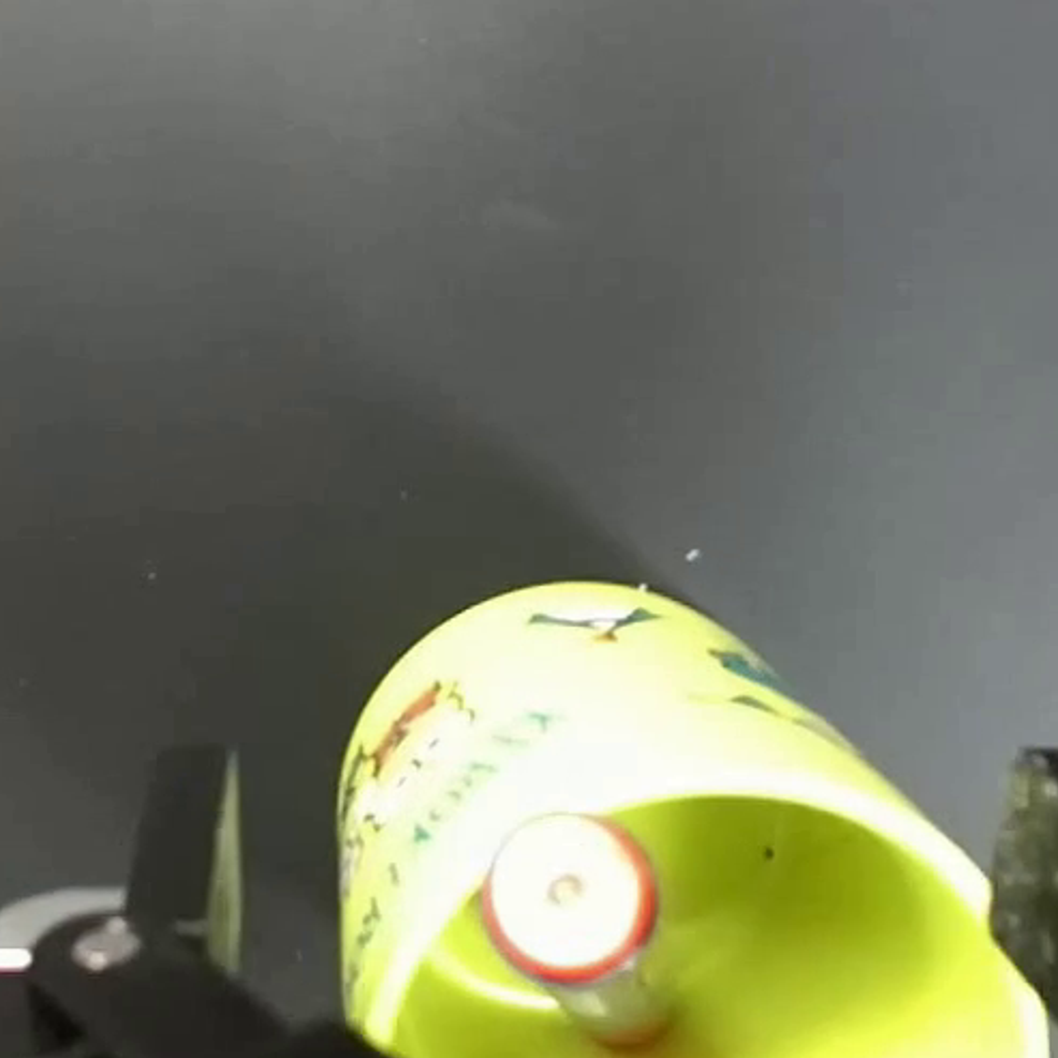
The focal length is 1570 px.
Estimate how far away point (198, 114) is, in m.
0.253
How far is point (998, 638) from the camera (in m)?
0.280
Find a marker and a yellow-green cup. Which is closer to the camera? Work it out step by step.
Marker: pixel (571, 898), depth: about 16.6 cm
Yellow-green cup: pixel (580, 700), depth: about 21.1 cm
Depths: 16.6 < 21.1
Answer: marker
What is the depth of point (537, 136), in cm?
25.5
